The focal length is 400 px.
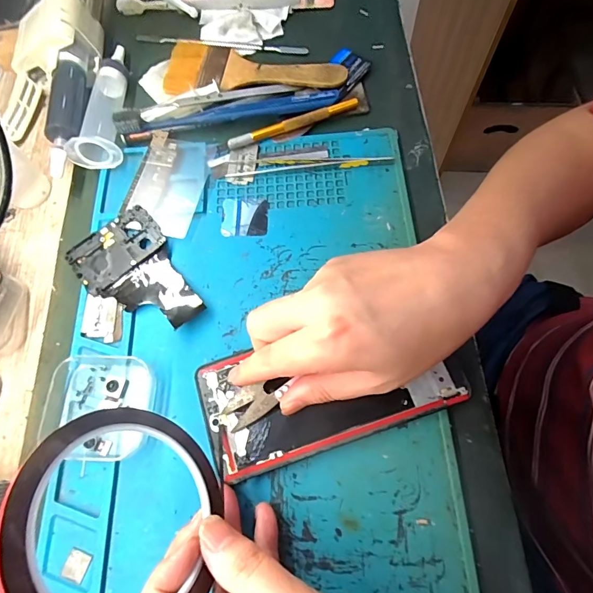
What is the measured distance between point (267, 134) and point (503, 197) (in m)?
0.190

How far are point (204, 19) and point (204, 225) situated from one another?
0.244m

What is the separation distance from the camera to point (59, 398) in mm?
265

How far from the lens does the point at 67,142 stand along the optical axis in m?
0.310

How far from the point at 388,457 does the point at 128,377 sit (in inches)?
6.91

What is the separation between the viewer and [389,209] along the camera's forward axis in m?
0.304

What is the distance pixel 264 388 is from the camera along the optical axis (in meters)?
0.243

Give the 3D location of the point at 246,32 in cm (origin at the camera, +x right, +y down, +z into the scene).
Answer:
(-4.9, -25.8, 38.7)

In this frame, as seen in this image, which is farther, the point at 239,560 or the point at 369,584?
the point at 369,584

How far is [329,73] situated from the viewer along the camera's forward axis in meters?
0.347

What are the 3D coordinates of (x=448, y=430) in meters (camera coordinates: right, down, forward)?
(0.094, 0.082, 0.245)

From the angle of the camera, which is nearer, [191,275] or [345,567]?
[345,567]

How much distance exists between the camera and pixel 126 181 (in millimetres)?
332

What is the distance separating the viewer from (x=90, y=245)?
0.302m

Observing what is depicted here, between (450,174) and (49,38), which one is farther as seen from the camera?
(450,174)

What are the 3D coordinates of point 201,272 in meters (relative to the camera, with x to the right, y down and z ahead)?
(-0.071, -0.018, 0.295)

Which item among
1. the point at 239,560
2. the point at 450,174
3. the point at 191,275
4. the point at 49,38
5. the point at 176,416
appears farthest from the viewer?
the point at 450,174

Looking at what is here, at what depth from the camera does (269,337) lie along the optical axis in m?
0.227

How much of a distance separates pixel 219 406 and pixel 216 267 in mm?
102

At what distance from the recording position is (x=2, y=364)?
0.282m

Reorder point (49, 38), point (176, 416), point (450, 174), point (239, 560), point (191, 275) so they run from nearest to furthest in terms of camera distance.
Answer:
point (239, 560)
point (176, 416)
point (191, 275)
point (49, 38)
point (450, 174)

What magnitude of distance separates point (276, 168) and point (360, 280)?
160mm

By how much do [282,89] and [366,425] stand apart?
290 millimetres
